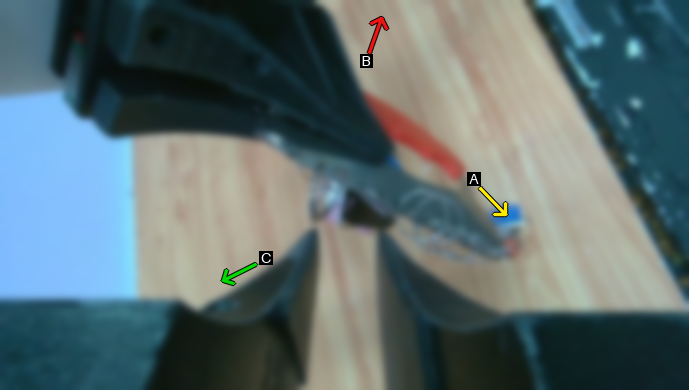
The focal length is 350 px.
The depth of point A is thirty centimetres.
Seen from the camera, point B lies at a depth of forty-one centimetres.
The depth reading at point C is forty-nine centimetres.
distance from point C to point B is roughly forty centimetres
